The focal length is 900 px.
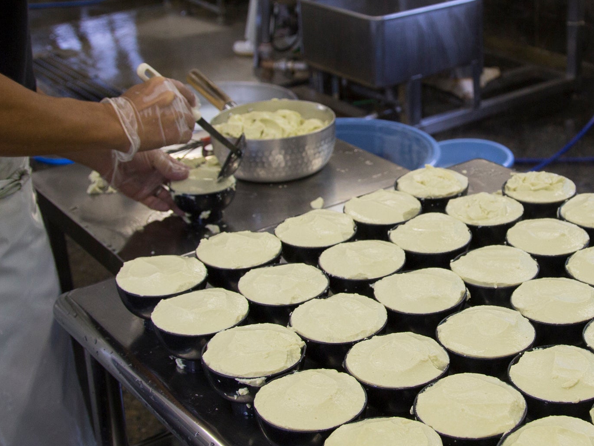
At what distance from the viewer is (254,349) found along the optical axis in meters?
1.21

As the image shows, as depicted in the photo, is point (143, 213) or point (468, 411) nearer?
point (468, 411)

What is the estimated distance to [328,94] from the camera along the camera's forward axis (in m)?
4.18

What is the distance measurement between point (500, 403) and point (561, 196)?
0.57 meters

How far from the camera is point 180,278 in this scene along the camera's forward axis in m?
1.41

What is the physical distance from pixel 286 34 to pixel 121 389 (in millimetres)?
3242

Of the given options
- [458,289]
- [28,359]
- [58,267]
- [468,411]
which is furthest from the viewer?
[58,267]

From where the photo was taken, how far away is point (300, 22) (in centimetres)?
393

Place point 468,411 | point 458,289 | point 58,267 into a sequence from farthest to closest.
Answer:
1. point 58,267
2. point 458,289
3. point 468,411

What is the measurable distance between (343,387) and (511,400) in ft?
0.67

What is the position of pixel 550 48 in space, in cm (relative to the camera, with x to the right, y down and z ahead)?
(139, -96, 478)

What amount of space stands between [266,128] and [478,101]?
2.31 meters

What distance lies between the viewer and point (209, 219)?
172 centimetres

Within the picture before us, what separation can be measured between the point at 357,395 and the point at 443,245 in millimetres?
356

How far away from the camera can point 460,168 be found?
1.86 metres

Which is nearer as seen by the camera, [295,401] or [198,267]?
[295,401]

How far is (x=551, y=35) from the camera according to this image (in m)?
4.74

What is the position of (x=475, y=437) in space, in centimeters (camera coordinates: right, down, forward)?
(19, 23, 98)

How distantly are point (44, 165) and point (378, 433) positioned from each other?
8.59 ft

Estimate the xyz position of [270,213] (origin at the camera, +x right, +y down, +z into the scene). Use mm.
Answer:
(-46, -20, 1759)

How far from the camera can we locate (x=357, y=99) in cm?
430

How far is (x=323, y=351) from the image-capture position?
1198mm

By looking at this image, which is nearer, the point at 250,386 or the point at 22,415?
the point at 250,386
